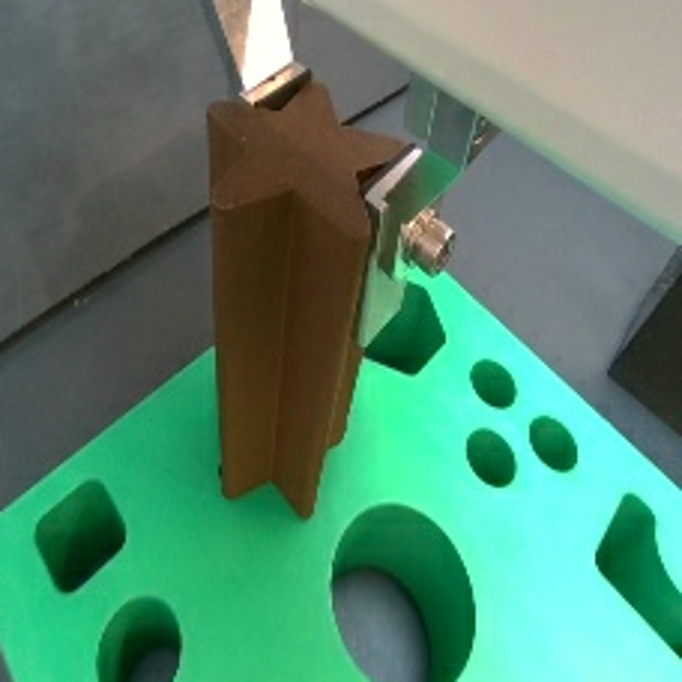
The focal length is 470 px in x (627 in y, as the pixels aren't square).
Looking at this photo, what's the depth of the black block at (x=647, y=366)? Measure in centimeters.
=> about 27.7 cm
